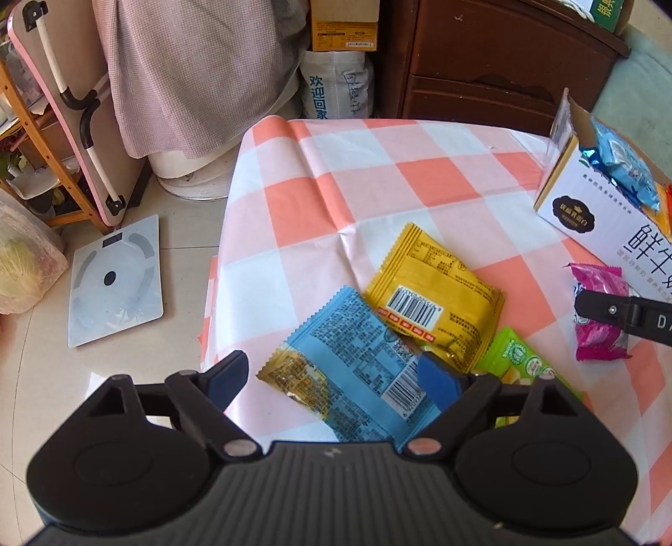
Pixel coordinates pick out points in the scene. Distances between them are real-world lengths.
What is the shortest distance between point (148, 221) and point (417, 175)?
1.969 ft

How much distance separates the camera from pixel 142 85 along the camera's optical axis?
14.64 inches

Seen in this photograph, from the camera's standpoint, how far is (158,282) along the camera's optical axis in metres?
0.53

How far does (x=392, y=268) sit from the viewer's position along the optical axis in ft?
0.59

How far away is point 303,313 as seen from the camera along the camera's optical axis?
18.1 centimetres

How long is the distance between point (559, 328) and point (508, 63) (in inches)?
18.99

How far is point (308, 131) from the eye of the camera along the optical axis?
0.27 m

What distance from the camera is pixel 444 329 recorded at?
15.8 centimetres

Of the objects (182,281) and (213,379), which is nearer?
(213,379)

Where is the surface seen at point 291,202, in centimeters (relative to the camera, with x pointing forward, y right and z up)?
(21.8, -2.9, 5.8)

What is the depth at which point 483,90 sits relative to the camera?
1.428 feet

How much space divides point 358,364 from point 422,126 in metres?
0.25

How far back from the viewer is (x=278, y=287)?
189 millimetres

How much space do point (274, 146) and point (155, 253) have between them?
44.3 cm

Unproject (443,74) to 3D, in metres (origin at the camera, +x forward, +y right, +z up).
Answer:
(0.418, 0.188, 0.350)

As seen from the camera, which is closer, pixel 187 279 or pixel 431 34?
pixel 431 34

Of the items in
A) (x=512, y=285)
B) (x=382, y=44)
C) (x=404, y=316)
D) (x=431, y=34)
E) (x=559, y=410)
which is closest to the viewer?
(x=559, y=410)

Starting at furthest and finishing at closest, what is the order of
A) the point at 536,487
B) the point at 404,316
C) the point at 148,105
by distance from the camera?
the point at 148,105, the point at 404,316, the point at 536,487

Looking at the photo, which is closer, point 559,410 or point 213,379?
point 559,410

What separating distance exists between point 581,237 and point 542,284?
2.79 inches

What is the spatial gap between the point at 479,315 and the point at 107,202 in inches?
28.23

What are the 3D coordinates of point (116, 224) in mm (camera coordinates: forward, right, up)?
(595, -500, 137)

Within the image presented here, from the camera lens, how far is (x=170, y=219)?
61.6cm
